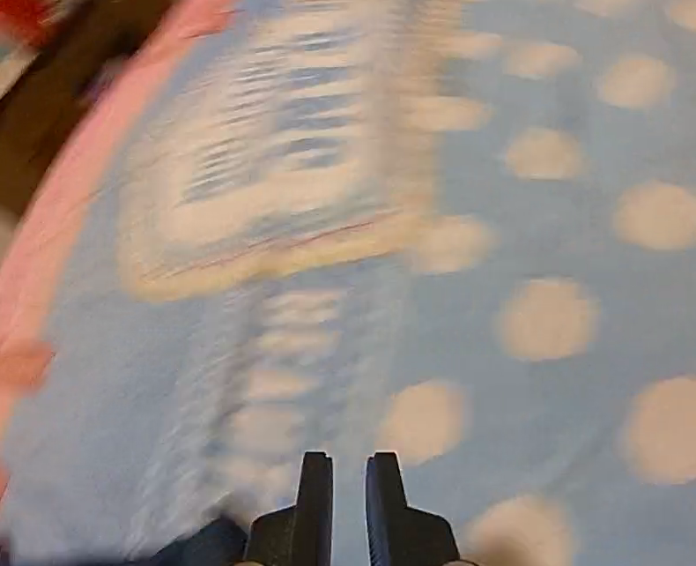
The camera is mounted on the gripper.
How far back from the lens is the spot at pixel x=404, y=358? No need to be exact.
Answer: 197 mm
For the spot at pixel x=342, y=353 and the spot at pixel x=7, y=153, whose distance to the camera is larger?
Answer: The spot at pixel x=7, y=153
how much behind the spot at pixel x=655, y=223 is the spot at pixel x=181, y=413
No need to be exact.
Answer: 109 mm
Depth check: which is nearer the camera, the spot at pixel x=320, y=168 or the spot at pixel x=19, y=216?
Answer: The spot at pixel x=320, y=168
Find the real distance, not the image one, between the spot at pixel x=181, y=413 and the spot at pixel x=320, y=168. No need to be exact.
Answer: 151 mm
